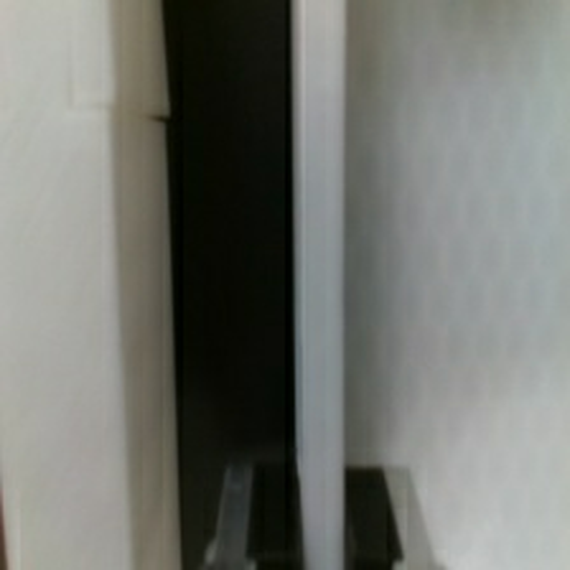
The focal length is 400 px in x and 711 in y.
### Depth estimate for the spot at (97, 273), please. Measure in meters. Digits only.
0.061

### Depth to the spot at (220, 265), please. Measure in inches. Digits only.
3.6

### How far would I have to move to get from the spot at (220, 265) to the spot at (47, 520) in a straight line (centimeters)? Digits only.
4.3

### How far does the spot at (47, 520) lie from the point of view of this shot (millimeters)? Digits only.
64

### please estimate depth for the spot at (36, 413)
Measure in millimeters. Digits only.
62

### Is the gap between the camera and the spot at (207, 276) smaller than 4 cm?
No

